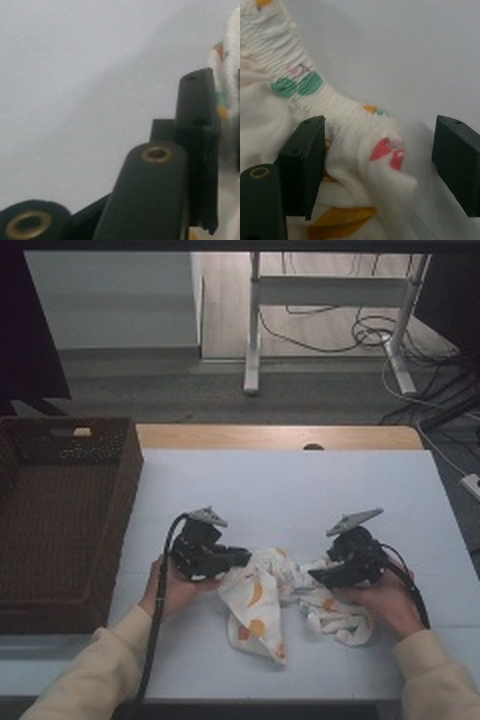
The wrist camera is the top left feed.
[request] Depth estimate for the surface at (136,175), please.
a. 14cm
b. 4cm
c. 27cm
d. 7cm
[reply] d. 7cm
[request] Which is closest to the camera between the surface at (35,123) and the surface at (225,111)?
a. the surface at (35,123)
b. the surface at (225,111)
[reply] b. the surface at (225,111)
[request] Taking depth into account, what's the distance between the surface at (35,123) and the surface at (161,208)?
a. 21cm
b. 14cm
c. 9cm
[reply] c. 9cm
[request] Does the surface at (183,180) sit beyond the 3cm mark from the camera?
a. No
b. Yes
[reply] b. Yes
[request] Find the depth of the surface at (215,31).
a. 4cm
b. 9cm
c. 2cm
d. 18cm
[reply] d. 18cm
